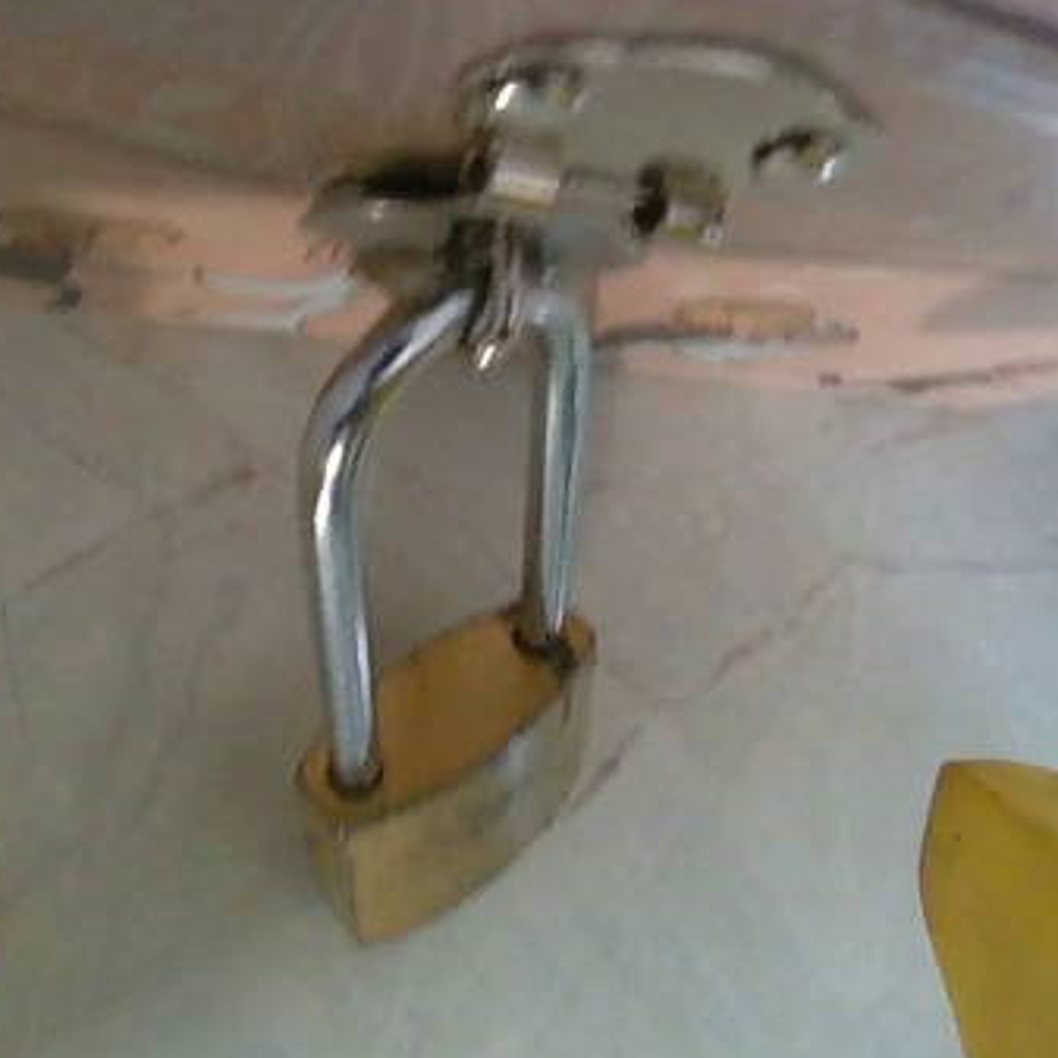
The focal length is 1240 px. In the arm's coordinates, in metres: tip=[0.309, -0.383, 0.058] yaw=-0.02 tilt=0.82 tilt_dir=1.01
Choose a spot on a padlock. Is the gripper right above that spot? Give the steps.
Padlock: pixel (444, 758)
Spot straight below the gripper: (379, 816)
Gap right in the picture ~ 0.006 m
Gap up in the picture ~ 0.004 m
Picture right, in the arm's axes = (cos(yaw), sin(yaw)) = (cos(-0.02), sin(-0.02)) = (1.000, -0.020)
Picture up, in the arm's axes = (-sin(yaw), cos(yaw)) = (0.020, 1.000)
Move = gap right * picture right + gap up * picture up = 0.006 * (1.000, -0.020) + 0.004 * (0.020, 1.000) = (0.006, 0.004) m
Target = tip + move = (0.309, -0.383) + (0.006, 0.004) = (0.315, -0.379) m
Length of the move = sqrt(0.006**2 + 0.004**2) = 0.007 m
Lined up (within 0.02 m)? 0.007 < 0.02, so yes
